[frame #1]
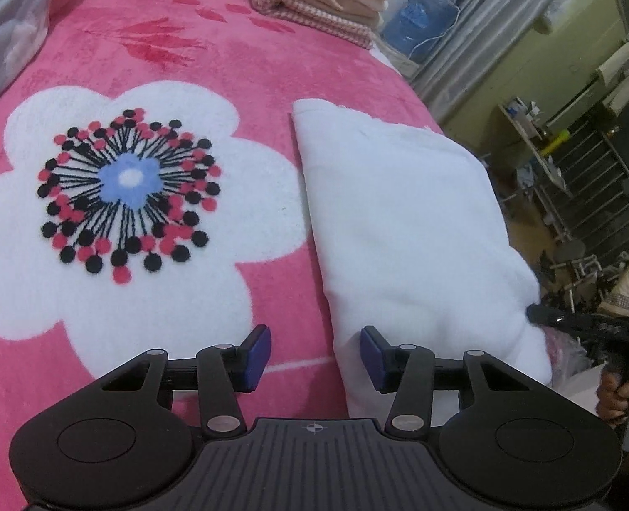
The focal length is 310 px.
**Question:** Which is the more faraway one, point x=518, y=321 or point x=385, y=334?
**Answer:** Point x=518, y=321 is more distant.

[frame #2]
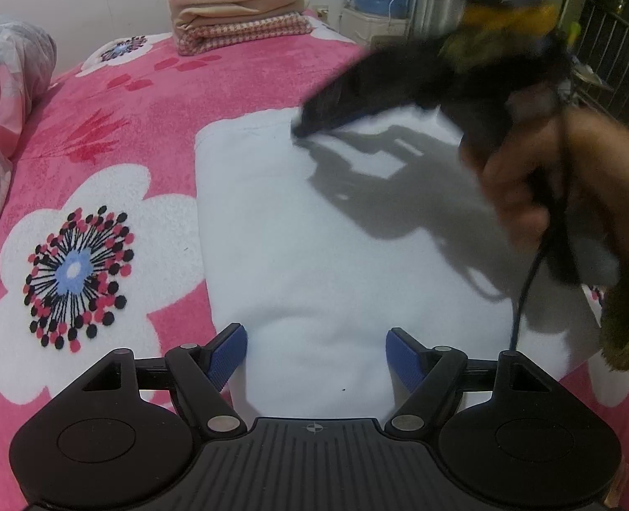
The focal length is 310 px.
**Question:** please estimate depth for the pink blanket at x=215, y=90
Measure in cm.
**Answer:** Depth: 33cm.

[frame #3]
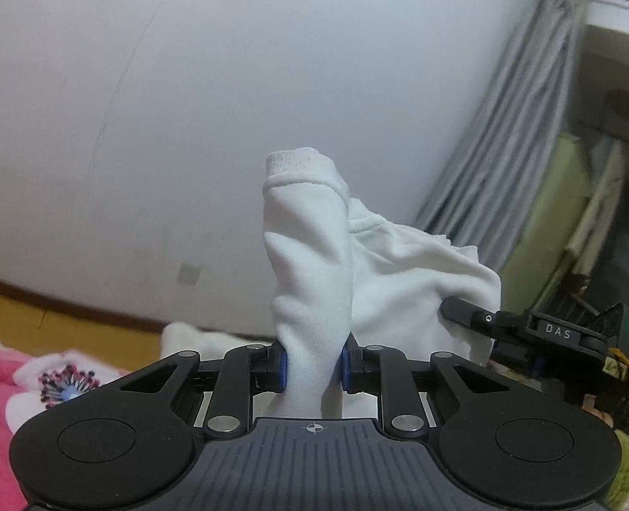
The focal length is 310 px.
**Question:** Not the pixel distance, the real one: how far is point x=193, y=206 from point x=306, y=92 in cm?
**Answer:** I get 54cm.

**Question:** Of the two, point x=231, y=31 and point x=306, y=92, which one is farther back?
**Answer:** The more distant is point x=306, y=92.

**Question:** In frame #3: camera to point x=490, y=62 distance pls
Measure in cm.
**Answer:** The camera is 105cm from point x=490, y=62.

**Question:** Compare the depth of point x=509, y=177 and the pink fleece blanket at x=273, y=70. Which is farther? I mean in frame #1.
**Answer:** Point x=509, y=177 is deeper.

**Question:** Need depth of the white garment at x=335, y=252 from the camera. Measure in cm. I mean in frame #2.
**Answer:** Roughly 17cm from the viewpoint.

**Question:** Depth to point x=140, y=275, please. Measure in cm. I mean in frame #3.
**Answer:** Point x=140, y=275 sits about 103cm away.

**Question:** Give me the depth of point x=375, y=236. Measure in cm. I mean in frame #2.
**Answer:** Estimated at 18cm.

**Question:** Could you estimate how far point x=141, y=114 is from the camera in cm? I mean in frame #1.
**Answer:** Looks like 19cm.

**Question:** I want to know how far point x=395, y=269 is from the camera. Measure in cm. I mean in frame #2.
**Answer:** It's 17cm away.

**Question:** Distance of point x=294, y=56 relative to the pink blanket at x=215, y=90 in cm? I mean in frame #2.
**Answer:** Somewhere around 14cm.

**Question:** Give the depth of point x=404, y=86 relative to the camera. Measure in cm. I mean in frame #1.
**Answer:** 46cm, roughly.

